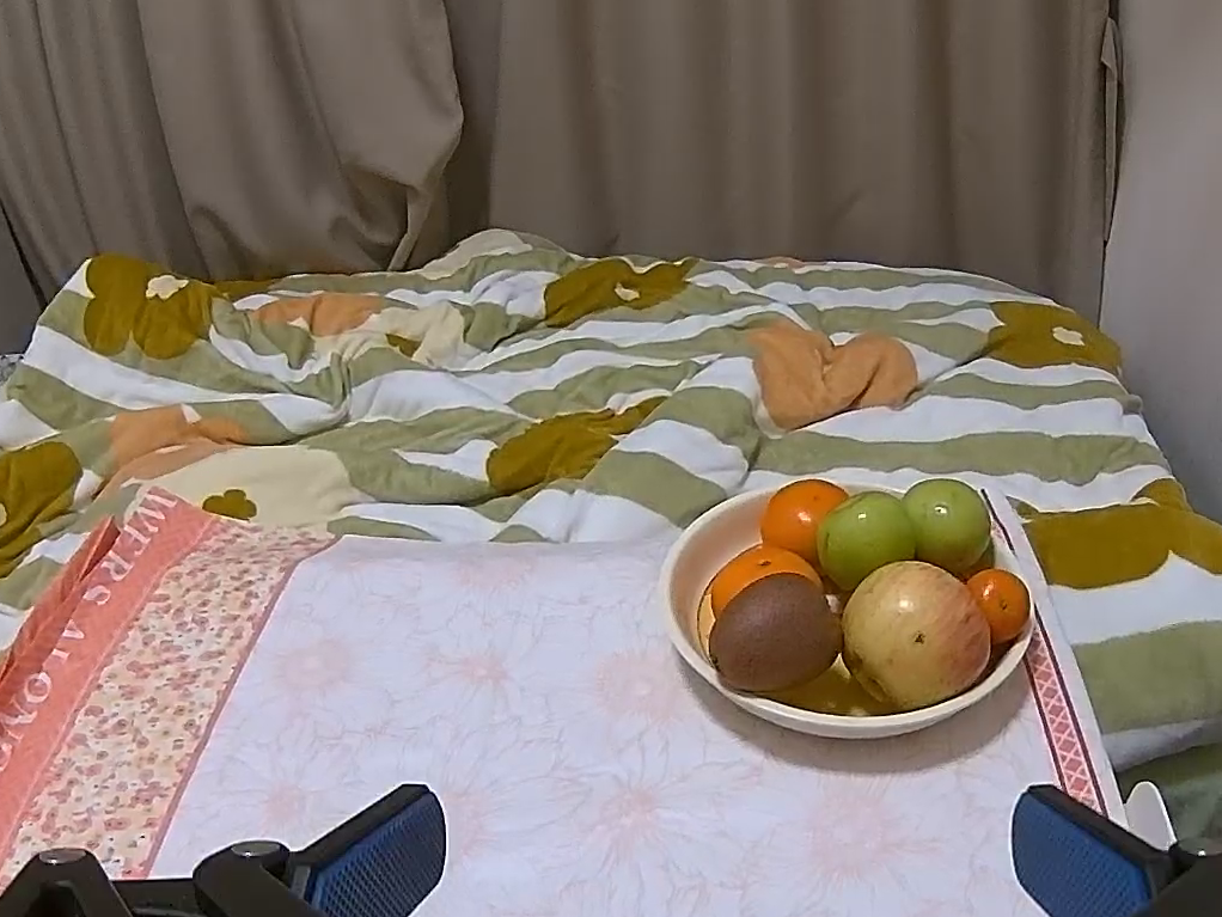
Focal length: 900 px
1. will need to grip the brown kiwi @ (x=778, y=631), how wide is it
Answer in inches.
2.3 in or so.
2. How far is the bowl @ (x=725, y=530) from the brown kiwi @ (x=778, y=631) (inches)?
Best guess: 5.4 in.
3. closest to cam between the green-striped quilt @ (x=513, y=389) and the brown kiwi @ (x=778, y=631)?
That would be the brown kiwi.
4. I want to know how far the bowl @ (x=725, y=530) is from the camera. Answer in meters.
It's roughly 0.533 m from the lens.
